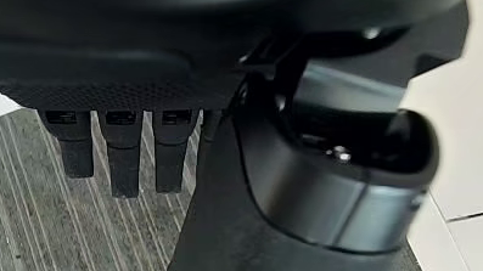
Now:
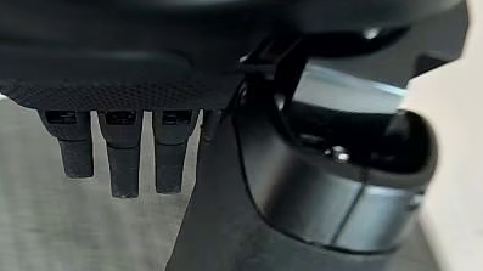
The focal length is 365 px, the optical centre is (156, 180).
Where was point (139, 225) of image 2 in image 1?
[123, 241]
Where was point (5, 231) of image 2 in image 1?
out of view
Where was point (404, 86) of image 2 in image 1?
on the gripper
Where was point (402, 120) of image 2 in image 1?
on the gripper
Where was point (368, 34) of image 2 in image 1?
on the gripper
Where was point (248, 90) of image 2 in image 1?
on the gripper
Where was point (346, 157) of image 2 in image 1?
on the gripper
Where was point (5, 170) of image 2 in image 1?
out of view
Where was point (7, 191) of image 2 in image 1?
out of view
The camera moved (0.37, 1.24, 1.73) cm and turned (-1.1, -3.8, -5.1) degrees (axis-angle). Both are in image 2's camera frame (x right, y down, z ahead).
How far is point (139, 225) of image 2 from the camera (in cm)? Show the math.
Match in image 1: (123, 241)
Lens distortion: small
Without the rotation = (123, 241) rotated by (1.1, 3.8, 5.1) degrees = (142, 232)
Parallax in y = 232 - 225 = 7 px, too small to triangulate
Depth ≈ 51.5 cm
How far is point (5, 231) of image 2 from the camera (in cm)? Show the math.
Match in image 1: out of view, so can't triangulate
Depth ≈ 51.2 cm
